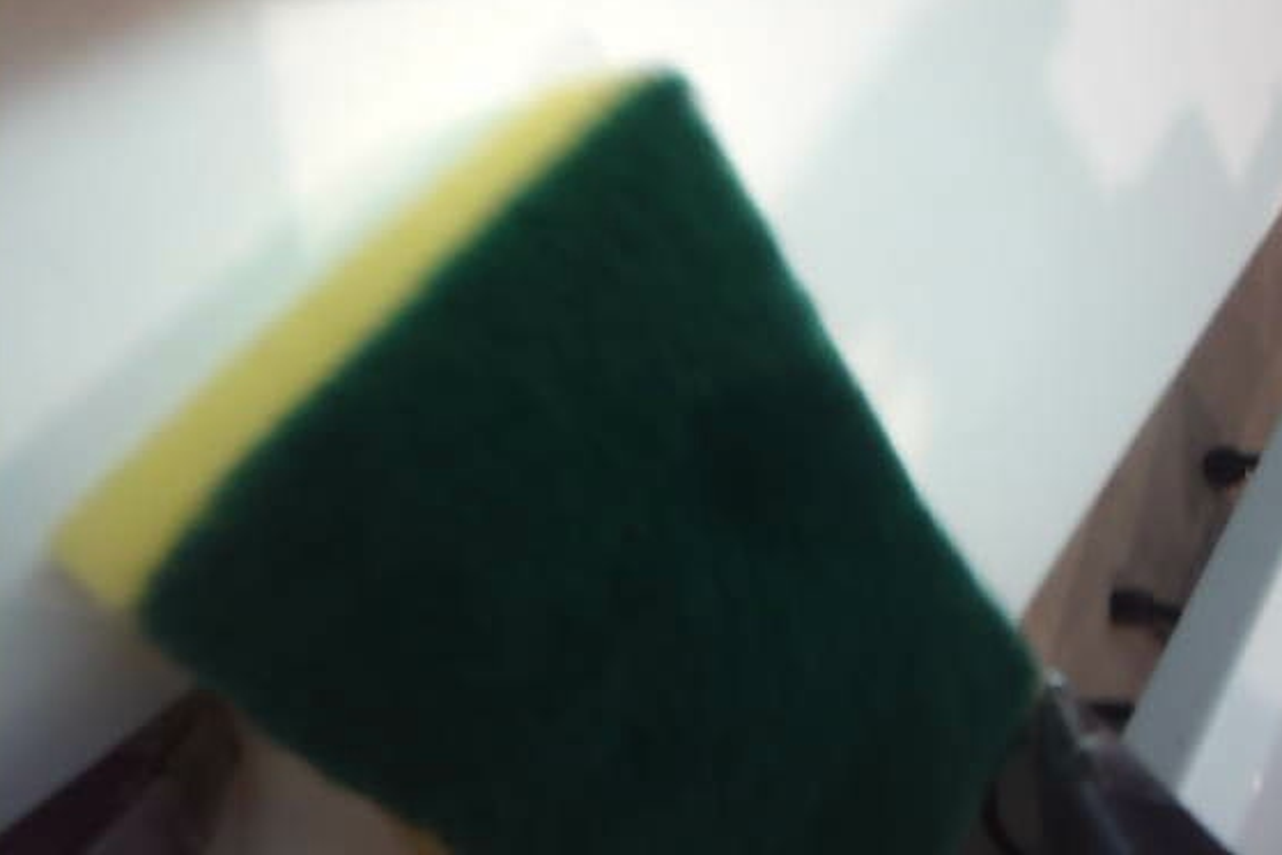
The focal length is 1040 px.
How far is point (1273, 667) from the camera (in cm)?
29.2
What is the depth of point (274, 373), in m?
0.107
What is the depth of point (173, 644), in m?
0.099
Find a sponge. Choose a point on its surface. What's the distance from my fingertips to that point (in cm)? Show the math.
Where the fingertips would meet: pixel (630, 724), depth ≈ 9.5 cm
Sponge: pixel (545, 532), depth ≈ 11.6 cm
Ahead = object depth - fingertip depth = 11.6 - 9.5 = 2.1 cm
Right of the fingertips ≈ -1.2 cm
Down from the fingertips ≈ -1.3 cm
Straight-line distance = √(ahead² + right² + down²) = √(2.1² + (-1.2)² + (-1.3)²) = 2.7 cm
